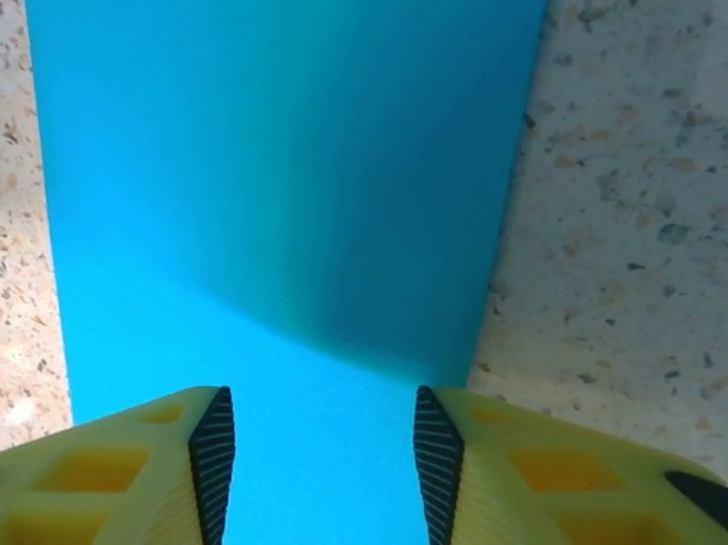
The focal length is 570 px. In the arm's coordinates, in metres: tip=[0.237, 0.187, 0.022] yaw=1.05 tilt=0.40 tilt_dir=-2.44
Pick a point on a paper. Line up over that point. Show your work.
Paper: pixel (285, 112)
Going straight down, the gripper lands at: (356, 361)
Error right in the picture: about -0.013 m
Error up in the picture: about 0.047 m
Picture right, in the arm's axes = (cos(yaw), sin(yaw)) = (cos(1.05), sin(1.05)) = (0.498, 0.867)
Picture up, in the arm's axes = (-sin(yaw), cos(yaw)) = (-0.867, 0.498)
Move = error right * picture right + error up * picture up = -0.013 * (0.498, 0.867) + 0.047 * (-0.867, 0.498) = (-0.047, 0.012) m
Goal = tip + move = (0.237, 0.187) + (-0.047, 0.012) = (0.190, 0.199) m
Distance to move = sqrt((-0.047)^2 + 0.012^2) = 0.049 m
Lined up to begin with (within 0.02 m)? 0.049 >= 0.02, so no
